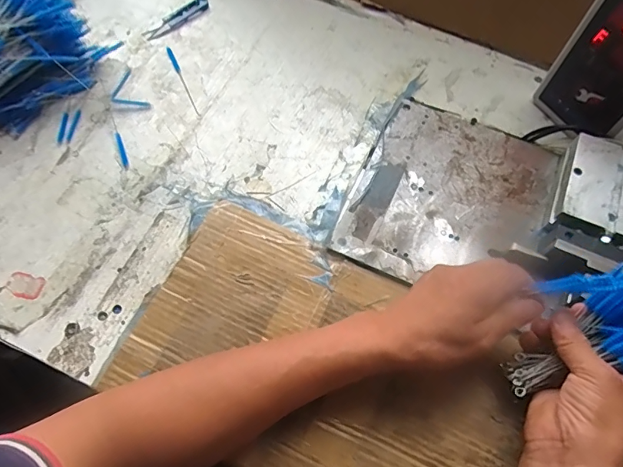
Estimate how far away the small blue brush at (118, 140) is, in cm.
49.0
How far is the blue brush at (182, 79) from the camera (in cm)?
54.0
